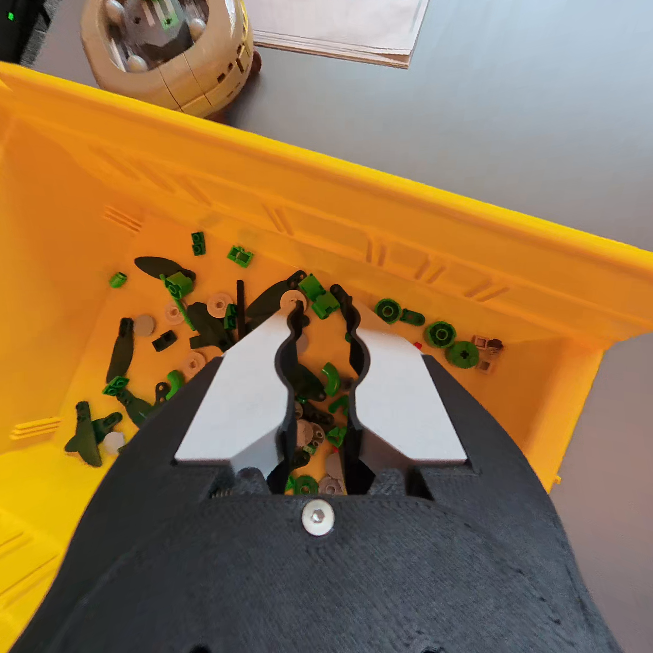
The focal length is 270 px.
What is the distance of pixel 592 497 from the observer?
0.506ft

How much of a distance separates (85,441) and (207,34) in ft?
0.856

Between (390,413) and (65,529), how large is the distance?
19.9cm

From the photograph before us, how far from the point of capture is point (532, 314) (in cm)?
11.3

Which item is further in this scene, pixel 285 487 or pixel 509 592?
pixel 285 487

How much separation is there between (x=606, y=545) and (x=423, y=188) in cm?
21.7

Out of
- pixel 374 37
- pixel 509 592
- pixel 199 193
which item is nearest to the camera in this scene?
pixel 509 592

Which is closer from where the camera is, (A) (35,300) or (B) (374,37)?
(A) (35,300)

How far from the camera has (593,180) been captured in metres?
0.165

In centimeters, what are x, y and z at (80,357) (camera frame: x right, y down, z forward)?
(-17.8, 2.2, 19.8)

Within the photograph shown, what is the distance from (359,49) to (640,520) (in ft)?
1.104

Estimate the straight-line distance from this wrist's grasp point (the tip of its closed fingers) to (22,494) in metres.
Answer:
0.208

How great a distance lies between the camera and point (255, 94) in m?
0.200

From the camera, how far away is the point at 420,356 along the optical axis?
0.094m

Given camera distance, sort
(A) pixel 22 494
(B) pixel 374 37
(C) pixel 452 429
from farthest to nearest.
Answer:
1. (B) pixel 374 37
2. (A) pixel 22 494
3. (C) pixel 452 429

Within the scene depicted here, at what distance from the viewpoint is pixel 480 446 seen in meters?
0.066

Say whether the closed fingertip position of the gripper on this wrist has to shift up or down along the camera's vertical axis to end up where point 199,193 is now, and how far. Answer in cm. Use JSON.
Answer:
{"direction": "up", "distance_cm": 5.1}

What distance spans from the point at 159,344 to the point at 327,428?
0.129 meters

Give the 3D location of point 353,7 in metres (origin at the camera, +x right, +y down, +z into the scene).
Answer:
(0.019, -0.224, 0.193)

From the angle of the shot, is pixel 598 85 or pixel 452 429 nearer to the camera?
pixel 452 429

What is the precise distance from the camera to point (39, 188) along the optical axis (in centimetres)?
14.7

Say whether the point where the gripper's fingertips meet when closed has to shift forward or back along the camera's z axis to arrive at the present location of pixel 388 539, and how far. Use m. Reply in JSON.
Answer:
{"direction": "back", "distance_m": 0.106}

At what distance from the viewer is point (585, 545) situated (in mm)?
153

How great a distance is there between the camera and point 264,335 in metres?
0.105

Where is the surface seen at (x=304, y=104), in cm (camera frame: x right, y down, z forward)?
(-1.5, -15.8, 19.4)

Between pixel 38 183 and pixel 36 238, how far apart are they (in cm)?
3.0

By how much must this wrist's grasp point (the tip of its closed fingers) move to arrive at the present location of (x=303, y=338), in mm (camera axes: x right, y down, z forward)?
(-15, 22, 25)
